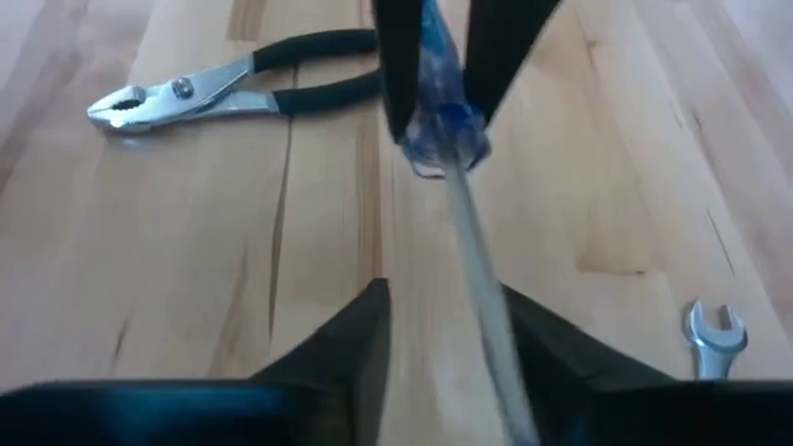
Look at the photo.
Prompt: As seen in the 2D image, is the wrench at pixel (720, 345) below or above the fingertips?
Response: below

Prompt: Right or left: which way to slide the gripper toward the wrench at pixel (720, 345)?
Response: right

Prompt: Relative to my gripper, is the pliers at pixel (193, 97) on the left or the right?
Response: left

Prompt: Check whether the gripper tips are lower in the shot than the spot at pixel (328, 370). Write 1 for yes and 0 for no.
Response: 0

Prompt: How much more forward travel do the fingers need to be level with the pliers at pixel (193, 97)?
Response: 111 millimeters

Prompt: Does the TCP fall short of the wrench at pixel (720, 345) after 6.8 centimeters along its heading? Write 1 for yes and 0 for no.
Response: 0

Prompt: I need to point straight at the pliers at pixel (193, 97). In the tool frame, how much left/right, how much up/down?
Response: left by 113 millimeters and up by 48 millimeters

